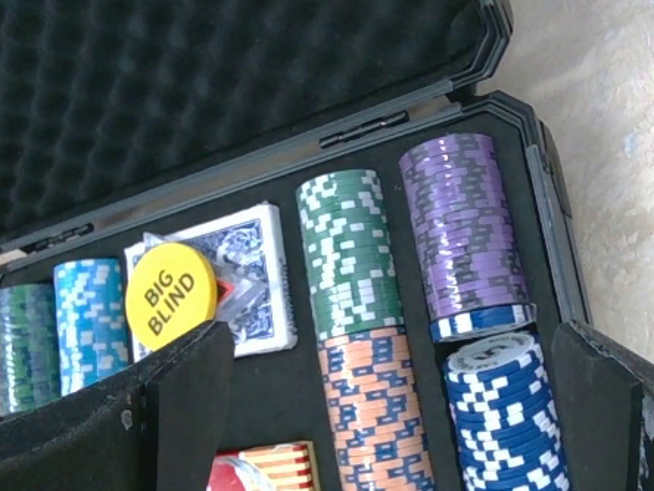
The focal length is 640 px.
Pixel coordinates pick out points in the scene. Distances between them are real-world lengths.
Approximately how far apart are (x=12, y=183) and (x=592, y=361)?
35.6cm

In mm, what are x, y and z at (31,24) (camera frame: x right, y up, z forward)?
(-140, 106, 327)

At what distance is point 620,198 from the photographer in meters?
0.270

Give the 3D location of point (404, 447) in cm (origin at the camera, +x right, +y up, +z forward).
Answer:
(3.0, -7.8, 24.3)

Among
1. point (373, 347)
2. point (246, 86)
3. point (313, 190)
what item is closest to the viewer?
point (373, 347)

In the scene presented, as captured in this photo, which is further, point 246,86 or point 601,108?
point 246,86

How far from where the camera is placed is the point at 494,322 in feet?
0.745

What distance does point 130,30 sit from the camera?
1.025 feet

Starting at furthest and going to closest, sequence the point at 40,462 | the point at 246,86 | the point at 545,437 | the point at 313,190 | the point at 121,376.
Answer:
the point at 246,86
the point at 313,190
the point at 545,437
the point at 121,376
the point at 40,462

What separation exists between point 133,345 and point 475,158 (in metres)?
0.201

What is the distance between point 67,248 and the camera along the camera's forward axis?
366 millimetres

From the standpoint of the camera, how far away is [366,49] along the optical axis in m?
0.279

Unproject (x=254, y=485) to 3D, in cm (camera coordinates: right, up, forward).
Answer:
(-3.1, -10.3, 27.5)

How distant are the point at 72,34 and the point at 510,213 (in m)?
0.226

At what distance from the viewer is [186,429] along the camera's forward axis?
0.393ft

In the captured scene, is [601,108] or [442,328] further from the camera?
[601,108]

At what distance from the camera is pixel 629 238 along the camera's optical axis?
10.47 inches

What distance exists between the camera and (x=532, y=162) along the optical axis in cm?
24.1

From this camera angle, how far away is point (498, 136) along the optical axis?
0.250 metres

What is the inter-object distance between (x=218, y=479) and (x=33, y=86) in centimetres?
21.9

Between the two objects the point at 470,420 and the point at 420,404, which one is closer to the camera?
the point at 470,420

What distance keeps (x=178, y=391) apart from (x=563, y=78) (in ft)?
0.796

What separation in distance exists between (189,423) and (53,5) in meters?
0.264
